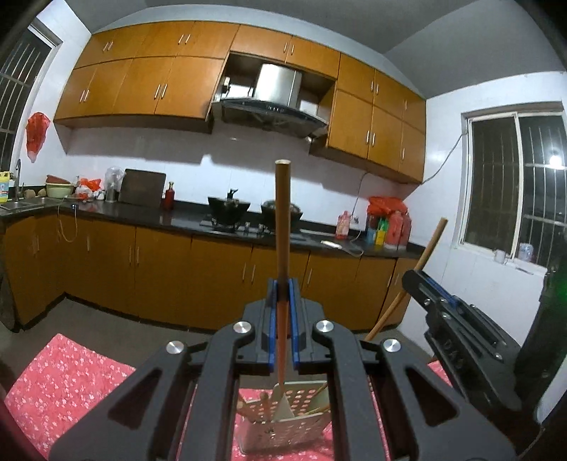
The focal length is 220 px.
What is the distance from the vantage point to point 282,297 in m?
0.12

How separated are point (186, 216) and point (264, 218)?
571 millimetres

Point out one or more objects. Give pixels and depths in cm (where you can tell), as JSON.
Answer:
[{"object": "gas stove", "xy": [237, 227], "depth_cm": 140.8}, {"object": "dark countertop", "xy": [184, 216]}, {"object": "range hood", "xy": [273, 114], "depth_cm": 132.3}, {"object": "sink", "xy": [21, 204]}]

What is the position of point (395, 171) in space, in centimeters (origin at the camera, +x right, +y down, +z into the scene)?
(100.0, -53.4, 169.8)

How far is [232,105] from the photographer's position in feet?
4.08

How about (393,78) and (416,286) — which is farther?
(393,78)

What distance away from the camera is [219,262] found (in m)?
1.25

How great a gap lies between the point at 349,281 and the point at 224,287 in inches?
33.94

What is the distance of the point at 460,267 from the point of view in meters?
1.27

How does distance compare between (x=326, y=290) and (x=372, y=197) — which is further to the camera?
(x=372, y=197)

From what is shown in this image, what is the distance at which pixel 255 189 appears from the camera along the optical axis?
1.78 metres

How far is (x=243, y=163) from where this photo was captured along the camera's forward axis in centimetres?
172.0

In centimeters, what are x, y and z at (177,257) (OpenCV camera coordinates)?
(-62.8, 15.4, 118.3)

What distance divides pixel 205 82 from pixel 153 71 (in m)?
0.46

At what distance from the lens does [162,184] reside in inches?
61.09

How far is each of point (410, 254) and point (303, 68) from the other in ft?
5.87

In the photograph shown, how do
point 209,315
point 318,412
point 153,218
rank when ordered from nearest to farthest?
point 318,412 < point 153,218 < point 209,315

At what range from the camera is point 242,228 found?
1.41 meters
